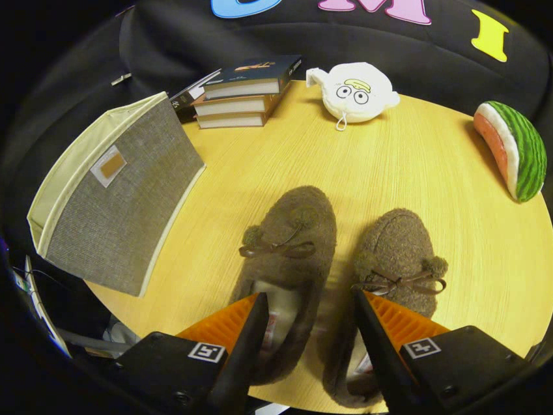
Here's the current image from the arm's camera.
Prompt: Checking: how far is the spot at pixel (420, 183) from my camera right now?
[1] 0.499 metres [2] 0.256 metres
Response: [2]

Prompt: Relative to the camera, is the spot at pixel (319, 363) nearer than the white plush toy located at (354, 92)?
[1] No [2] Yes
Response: [2]

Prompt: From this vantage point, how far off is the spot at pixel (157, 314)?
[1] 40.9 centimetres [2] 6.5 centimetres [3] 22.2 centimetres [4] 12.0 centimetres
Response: [3]

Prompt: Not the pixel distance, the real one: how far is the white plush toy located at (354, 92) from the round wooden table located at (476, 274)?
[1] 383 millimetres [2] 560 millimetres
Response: [1]

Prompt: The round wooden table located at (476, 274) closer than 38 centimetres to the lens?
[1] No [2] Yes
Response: [2]

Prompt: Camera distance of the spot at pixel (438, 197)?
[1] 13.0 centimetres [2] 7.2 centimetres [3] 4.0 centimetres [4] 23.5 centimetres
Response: [4]

